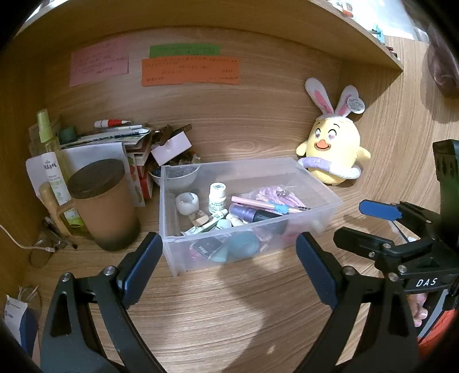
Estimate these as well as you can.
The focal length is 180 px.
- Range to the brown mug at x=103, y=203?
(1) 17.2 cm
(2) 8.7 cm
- 1
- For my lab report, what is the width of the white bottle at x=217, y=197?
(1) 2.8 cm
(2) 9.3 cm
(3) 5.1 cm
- 1
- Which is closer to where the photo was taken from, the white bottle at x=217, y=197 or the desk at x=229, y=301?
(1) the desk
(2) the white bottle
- 1
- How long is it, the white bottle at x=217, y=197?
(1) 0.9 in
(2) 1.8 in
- 2
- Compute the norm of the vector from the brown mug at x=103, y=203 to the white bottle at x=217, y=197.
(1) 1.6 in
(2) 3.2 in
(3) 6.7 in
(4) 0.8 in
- 3
